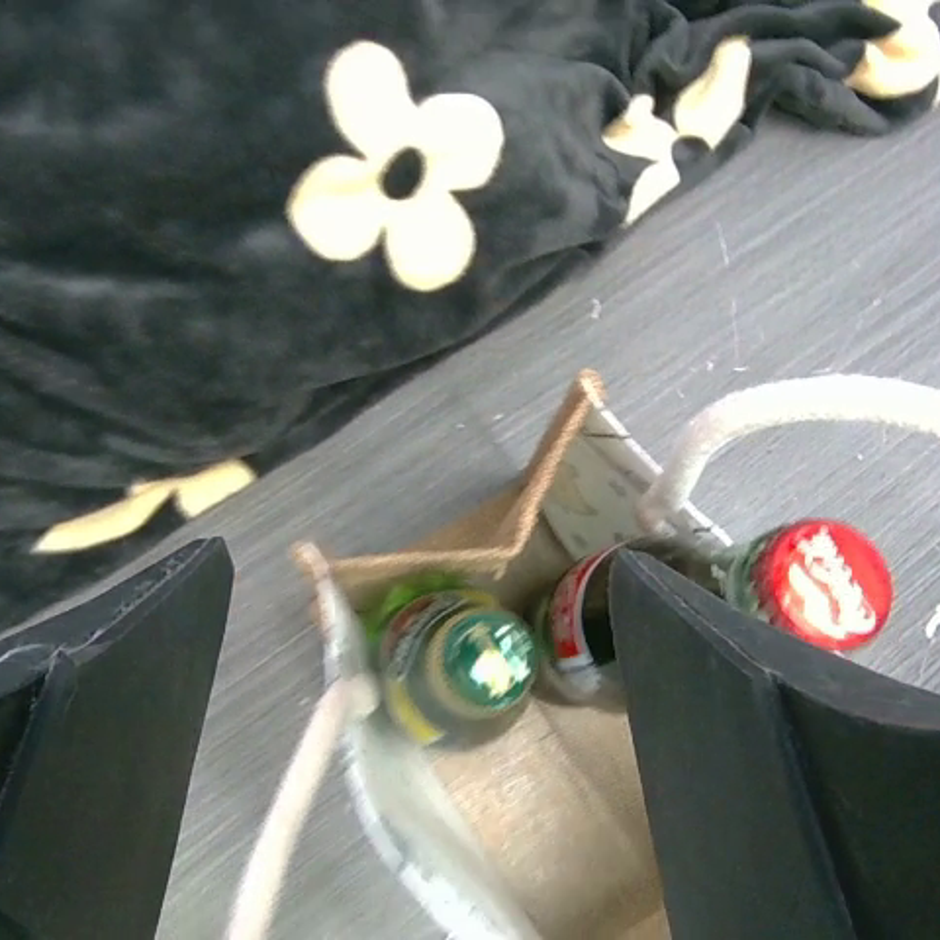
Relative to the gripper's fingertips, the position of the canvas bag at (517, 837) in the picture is lower.
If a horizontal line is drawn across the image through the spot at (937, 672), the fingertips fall above it.
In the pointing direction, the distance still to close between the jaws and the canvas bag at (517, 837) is 1.5 centimeters.
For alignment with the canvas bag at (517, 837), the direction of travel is right.
